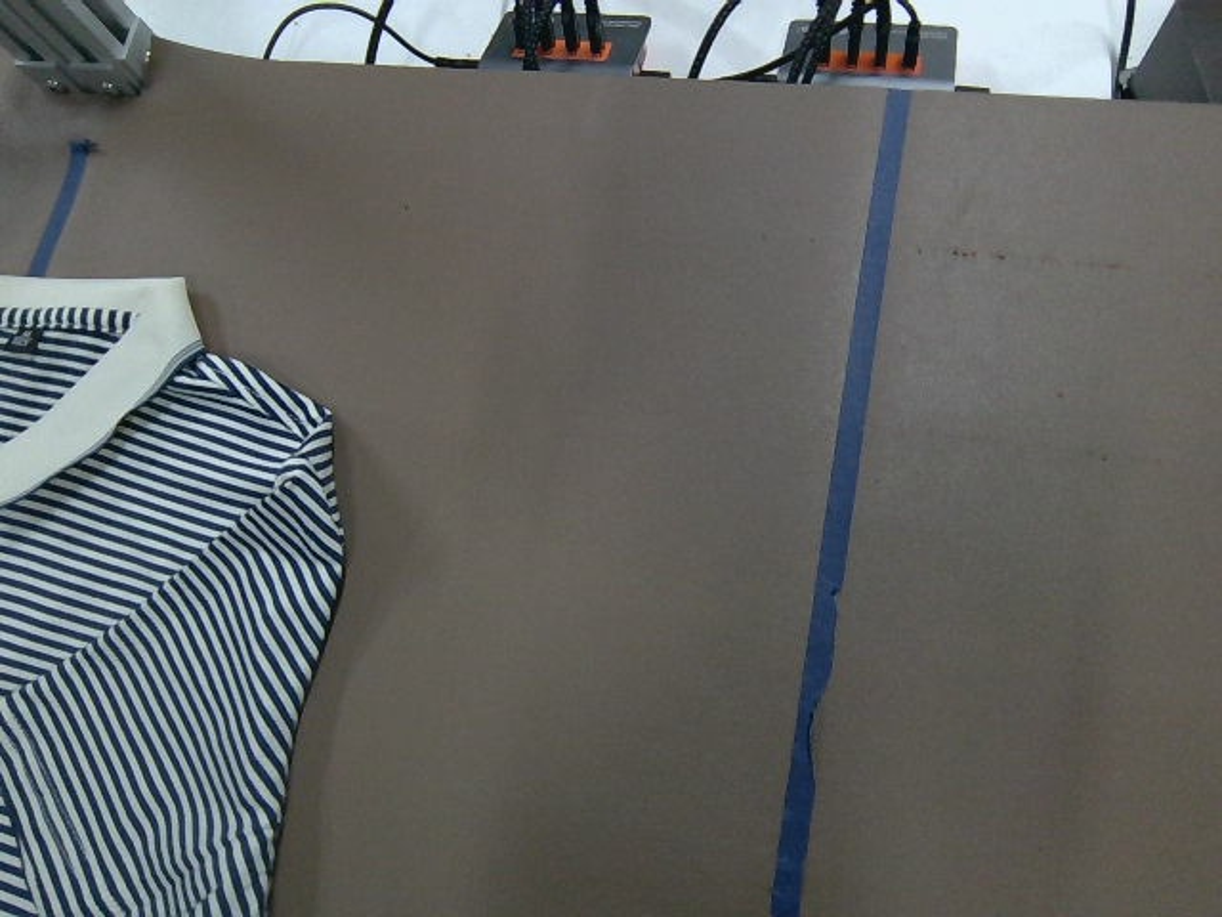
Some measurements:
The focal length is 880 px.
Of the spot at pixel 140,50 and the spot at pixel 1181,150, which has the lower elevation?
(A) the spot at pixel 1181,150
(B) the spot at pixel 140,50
A

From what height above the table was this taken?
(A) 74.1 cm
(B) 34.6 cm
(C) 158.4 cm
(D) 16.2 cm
B

